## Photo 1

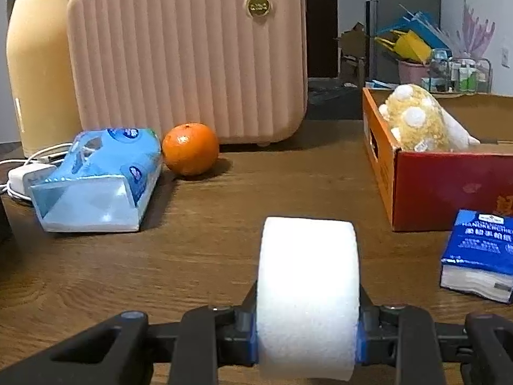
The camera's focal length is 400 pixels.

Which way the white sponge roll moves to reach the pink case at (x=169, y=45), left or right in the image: left.
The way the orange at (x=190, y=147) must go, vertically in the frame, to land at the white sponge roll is down.
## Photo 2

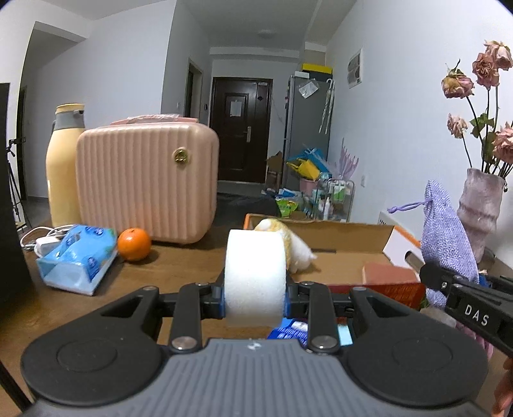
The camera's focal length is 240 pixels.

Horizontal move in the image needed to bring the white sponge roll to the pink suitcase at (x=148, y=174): left.
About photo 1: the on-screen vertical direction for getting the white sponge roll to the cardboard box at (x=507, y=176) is up
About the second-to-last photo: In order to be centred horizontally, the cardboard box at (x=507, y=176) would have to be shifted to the left.
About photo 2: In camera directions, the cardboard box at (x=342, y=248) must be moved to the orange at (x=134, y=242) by 39.4 centimeters left, 2.4 centimeters up and 11.3 centimeters back.
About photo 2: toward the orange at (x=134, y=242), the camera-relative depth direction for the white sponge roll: farther
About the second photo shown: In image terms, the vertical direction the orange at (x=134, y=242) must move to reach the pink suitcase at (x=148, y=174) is up.
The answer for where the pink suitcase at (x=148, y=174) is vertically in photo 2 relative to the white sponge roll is up.
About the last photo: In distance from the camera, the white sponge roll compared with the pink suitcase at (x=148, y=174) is closer.
